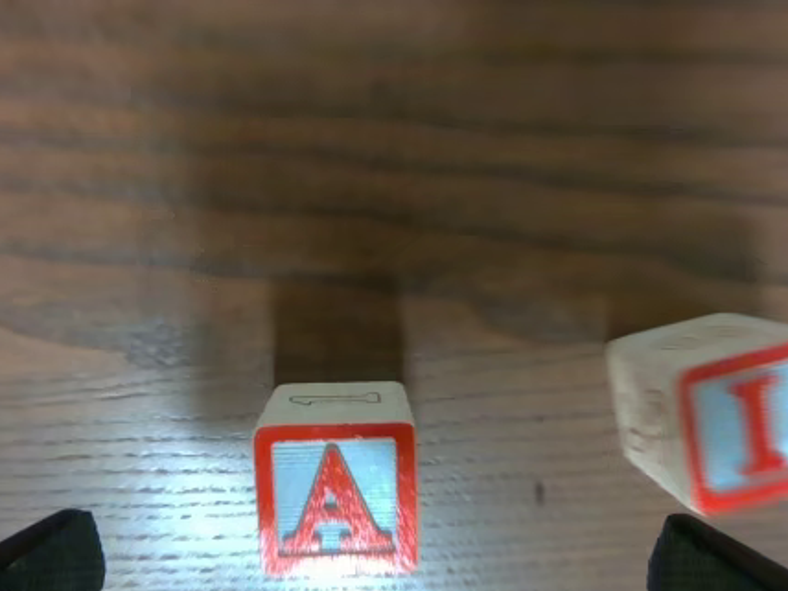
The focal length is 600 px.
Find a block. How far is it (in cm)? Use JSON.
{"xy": [728, 393], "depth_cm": 11.0}
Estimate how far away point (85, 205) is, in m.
0.129
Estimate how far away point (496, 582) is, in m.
0.147
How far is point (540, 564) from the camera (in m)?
0.147
